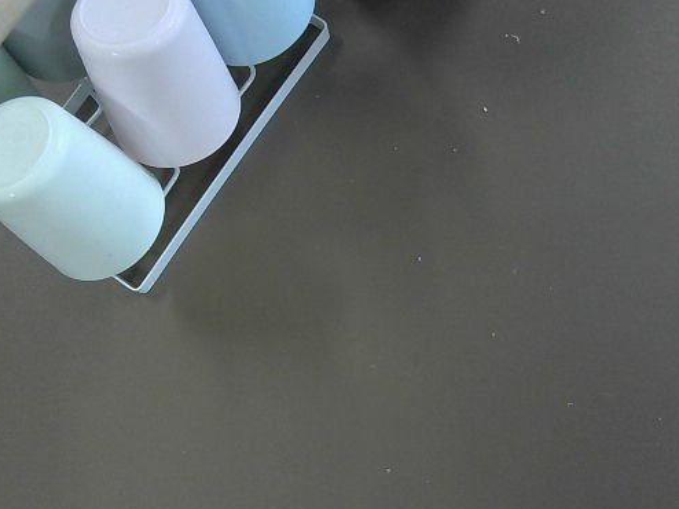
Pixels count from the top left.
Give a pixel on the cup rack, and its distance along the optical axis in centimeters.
[209, 194], 44.3 cm
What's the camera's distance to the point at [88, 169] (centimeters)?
30.3 cm
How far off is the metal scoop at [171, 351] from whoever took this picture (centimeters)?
can't see any metal scoop
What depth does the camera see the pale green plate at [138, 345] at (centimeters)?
not found
